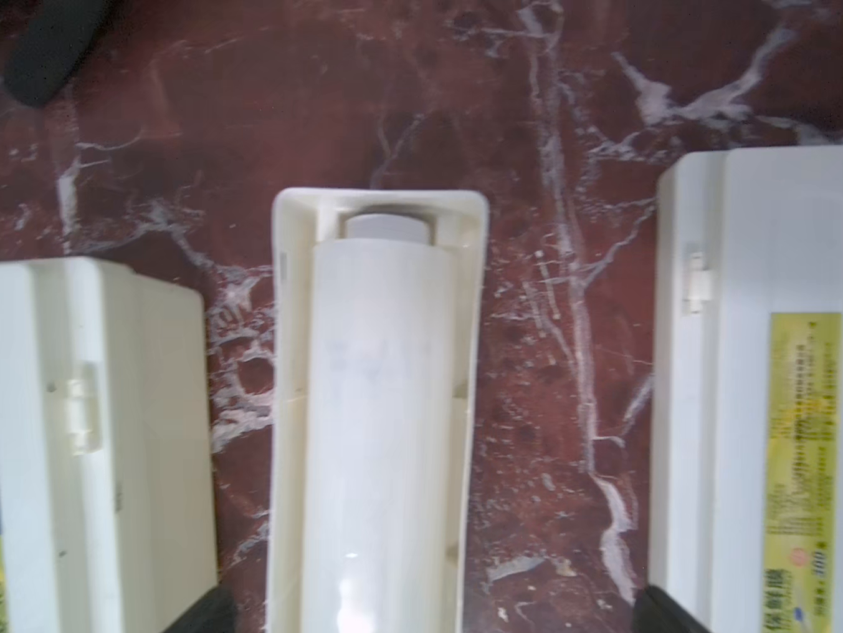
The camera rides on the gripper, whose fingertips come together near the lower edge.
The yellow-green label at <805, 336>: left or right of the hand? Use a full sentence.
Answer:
In this image, the yellow-green label at <805, 336> sits on the gripper's right.
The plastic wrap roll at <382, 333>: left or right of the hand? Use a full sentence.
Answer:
In this image, the plastic wrap roll at <382, 333> sits on the gripper's left.
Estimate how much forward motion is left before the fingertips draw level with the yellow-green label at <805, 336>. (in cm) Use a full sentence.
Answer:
The axial distance from the jaws to the yellow-green label at <805, 336> is 11.9 centimetres.
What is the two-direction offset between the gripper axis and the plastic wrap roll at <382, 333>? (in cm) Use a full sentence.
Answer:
It's 2.2 centimetres left and 2.4 centimetres up in the gripper's frame.
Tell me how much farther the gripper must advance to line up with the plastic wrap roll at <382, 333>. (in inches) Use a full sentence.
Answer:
The forward offset of the plastic wrap roll at <382, 333> from the gripper's fingertips along the gripper's pointing direction is 3.7 inches.
